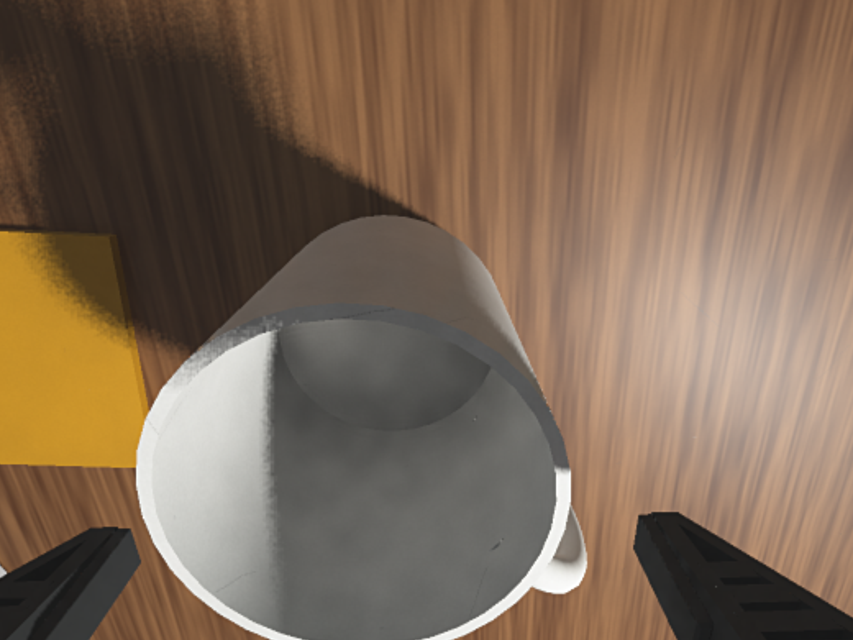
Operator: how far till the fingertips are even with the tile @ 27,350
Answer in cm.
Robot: 11.2 cm
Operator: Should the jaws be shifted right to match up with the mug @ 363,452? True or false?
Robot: false
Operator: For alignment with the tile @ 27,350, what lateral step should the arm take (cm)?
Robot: left by 14.5 cm
